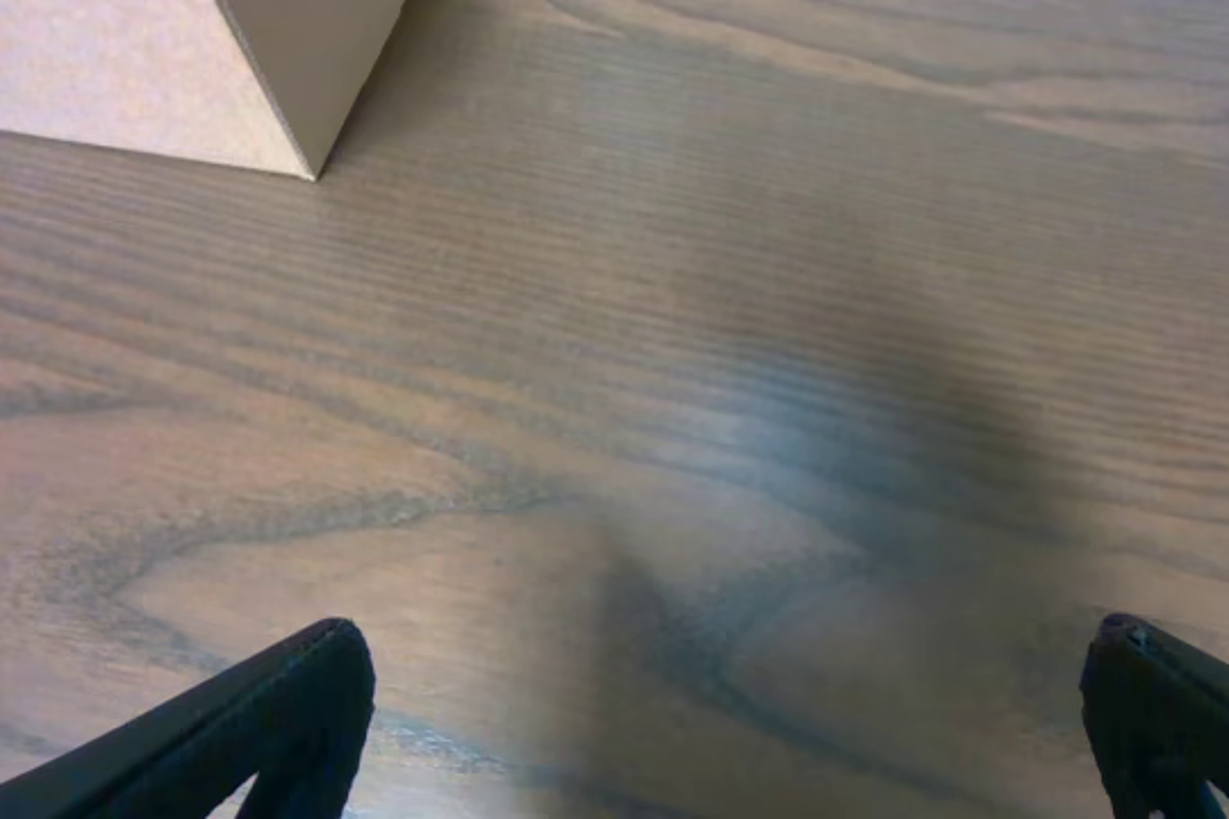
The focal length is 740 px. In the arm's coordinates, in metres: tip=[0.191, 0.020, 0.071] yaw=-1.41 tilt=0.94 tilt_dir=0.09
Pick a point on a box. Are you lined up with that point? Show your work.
Box: at (212, 80)
Where the gripper would land if lowered straight down: (682, 739)
Offset right in the picture ≈ -0.139 m
Offset up in the picture ≈ 0.162 m
Picture right, in the arm's axes = (cos(yaw), sin(yaw)) = (cos(-1.41), sin(-1.41)) = (0.160, -0.987)
Picture up, in the arm's axes = (-sin(yaw), cos(yaw)) = (0.987, 0.160)
Move = offset right × picture right + offset up × picture up = -0.139 × (0.160, -0.987) + 0.162 × (0.987, 0.160) = (0.138, 0.163) m
Target = tip + move = (0.191, 0.020) + (0.138, 0.163) = (0.329, 0.183) m
Distance to move = √(0.138² + 0.163²) = 0.214 m
Lined up (within 0.02 m)? 0.214 ≥ 0.02, so no
